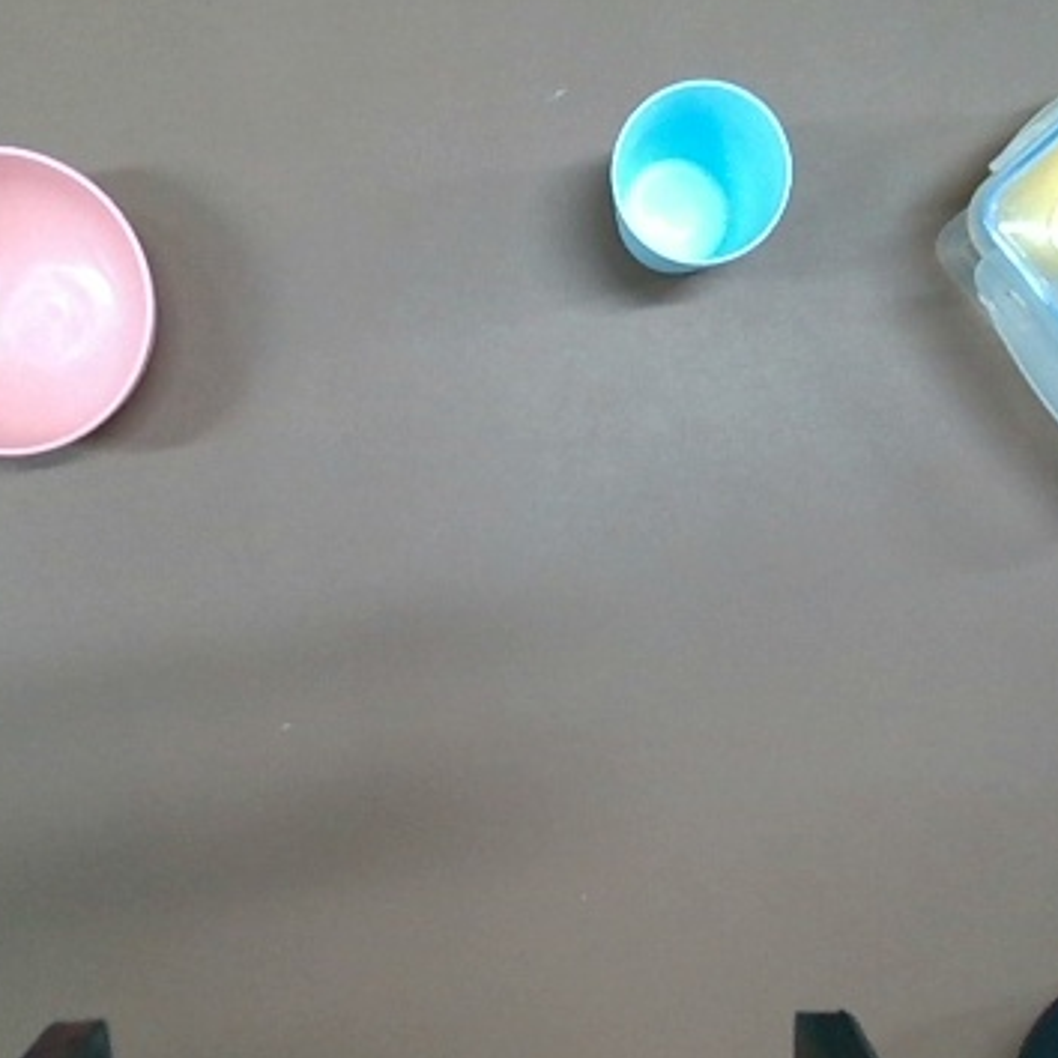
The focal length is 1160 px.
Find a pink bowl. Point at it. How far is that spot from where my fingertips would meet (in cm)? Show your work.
Where the fingertips would meet: pixel (460, 1029), depth ≈ 16.4 cm
Pink bowl: pixel (1, 276), depth ≈ 54.8 cm
Forward = object depth - fingertip depth = 54.8 - 16.4 = 38.4 cm
Right of the fingertips ≈ -24.4 cm
Down from the fingertips ≈ -21.8 cm
Distance = sqrt(forward^2 + right^2 + down^2) = sqrt(38.4^2 + (-24.4)^2 + (-21.8)^2) = 50.4 cm
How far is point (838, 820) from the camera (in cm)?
60.0
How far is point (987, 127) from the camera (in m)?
0.56
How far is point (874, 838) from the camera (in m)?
0.60
